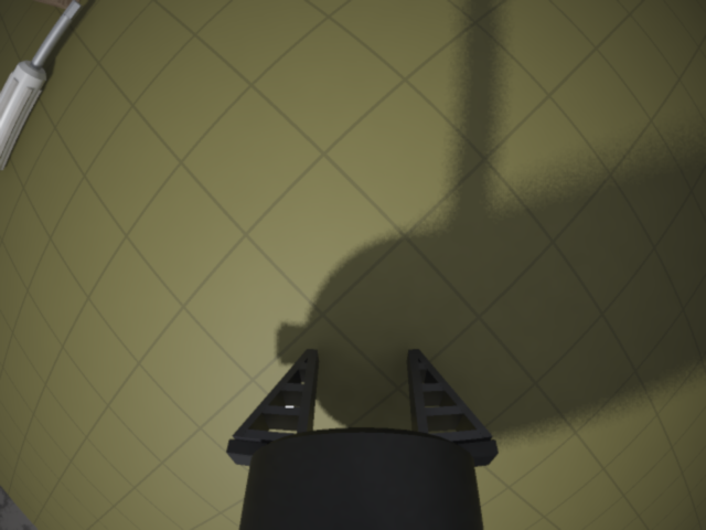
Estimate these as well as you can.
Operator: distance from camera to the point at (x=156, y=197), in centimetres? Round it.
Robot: The point at (x=156, y=197) appears at a camera distance of 14 centimetres.
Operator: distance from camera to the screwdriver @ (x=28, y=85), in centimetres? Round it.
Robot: The screwdriver @ (x=28, y=85) appears at a camera distance of 12 centimetres.
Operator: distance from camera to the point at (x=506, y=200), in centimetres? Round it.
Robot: The point at (x=506, y=200) appears at a camera distance of 13 centimetres.
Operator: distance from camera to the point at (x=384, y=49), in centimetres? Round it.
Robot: The point at (x=384, y=49) appears at a camera distance of 13 centimetres.
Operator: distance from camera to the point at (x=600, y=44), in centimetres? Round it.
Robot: The point at (x=600, y=44) appears at a camera distance of 12 centimetres.
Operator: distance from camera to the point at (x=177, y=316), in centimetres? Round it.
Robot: The point at (x=177, y=316) appears at a camera distance of 14 centimetres.
